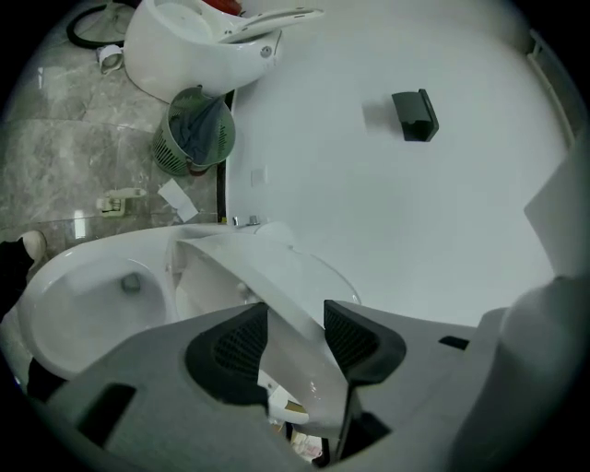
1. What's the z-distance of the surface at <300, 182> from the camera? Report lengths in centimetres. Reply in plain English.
The surface at <300, 182> sits about 59.2 centimetres away.
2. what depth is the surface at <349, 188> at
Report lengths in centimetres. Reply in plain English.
That's 50.7 centimetres.
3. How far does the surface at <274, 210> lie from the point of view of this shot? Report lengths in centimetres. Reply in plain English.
It's 66.3 centimetres away.
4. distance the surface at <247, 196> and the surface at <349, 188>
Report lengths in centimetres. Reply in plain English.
~52.5 centimetres
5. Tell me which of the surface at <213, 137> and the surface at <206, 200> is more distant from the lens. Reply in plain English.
It's the surface at <206, 200>.
